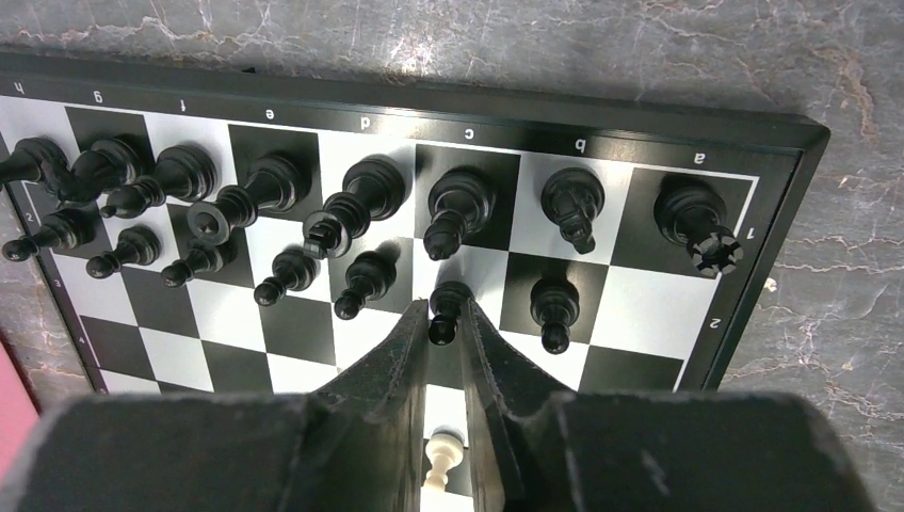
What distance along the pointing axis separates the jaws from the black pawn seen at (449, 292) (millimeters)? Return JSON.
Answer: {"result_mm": 7}
